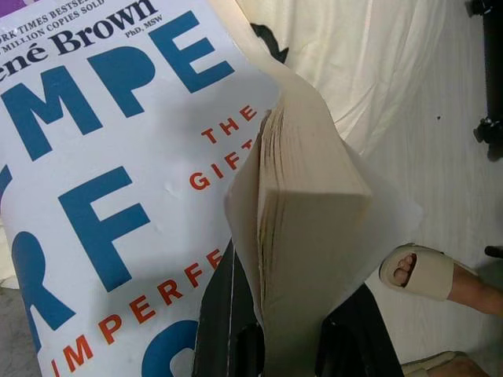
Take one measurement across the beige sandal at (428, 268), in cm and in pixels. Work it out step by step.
Actual size ≈ 10.4 cm
Endpoints: (422, 295), (434, 249)
Apparent size = √((434 - 422)² + (295 - 249)²) = 48 px
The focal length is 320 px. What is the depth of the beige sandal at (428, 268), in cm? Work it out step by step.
Distance = focal length × actual size / apparent size = 320 × 10.4 / 48 = 69.3 cm
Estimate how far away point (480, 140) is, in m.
0.83
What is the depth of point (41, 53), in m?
0.14
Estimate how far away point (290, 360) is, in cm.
6.8
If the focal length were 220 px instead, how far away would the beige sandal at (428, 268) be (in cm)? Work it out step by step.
Distance = focal length × actual size / apparent size = 220 × 10.4 / 48 = 47.7 cm
